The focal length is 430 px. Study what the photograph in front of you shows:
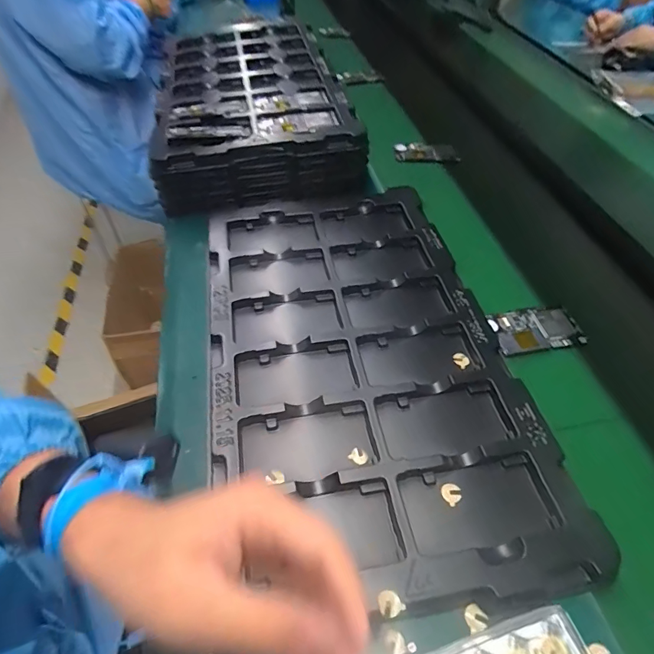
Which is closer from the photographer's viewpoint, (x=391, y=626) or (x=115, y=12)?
(x=391, y=626)

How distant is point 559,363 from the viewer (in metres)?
0.51

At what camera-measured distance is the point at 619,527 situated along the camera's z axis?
0.44m

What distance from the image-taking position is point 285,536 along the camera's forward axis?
21.1 centimetres

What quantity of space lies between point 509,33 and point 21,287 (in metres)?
1.84

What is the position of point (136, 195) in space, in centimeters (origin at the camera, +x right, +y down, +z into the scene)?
(-51.0, -35.2, 113.6)

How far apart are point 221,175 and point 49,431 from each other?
448 mm

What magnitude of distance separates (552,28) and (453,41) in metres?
0.89

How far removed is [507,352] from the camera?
1.718 ft

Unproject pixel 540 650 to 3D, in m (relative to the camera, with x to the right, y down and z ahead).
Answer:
(0.139, 0.210, 0.276)

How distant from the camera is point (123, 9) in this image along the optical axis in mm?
902

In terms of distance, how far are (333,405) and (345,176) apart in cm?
40.2

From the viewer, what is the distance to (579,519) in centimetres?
37.0

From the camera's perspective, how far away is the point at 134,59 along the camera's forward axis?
38.73 inches

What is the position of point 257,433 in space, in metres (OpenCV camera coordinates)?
(-0.069, 0.106, 0.423)

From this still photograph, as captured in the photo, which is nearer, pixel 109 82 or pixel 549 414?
pixel 549 414

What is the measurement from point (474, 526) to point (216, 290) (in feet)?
1.28

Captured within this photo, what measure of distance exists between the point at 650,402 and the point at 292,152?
569 millimetres

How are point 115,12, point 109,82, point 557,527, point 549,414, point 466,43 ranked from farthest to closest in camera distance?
point 466,43
point 109,82
point 115,12
point 549,414
point 557,527

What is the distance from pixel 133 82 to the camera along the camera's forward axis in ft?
3.38

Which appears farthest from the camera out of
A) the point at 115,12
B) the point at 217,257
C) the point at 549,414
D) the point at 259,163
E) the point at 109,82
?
the point at 109,82

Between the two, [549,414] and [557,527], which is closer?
[557,527]

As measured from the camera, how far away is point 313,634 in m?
0.20
